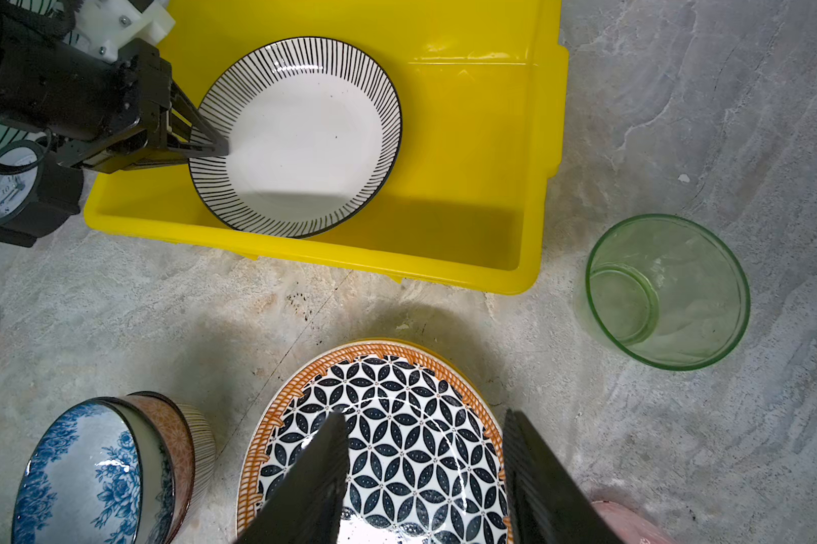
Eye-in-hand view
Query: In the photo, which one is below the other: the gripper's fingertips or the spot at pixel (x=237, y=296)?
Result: The gripper's fingertips
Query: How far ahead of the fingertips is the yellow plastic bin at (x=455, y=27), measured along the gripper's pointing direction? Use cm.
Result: 31.0 cm
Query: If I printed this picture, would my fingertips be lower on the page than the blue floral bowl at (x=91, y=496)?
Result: No
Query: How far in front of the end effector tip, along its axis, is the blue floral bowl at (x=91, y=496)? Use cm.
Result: 9.1 cm
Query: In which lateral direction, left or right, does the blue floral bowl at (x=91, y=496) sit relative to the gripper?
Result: Left
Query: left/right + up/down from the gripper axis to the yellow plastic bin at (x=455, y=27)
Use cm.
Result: Right by 3.5 cm; up by 10.7 cm
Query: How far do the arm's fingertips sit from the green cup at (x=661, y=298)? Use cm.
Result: 24.7 cm
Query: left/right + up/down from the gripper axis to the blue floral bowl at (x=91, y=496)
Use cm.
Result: Left by 25.3 cm; down by 19.7 cm
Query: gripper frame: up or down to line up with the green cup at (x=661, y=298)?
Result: Down
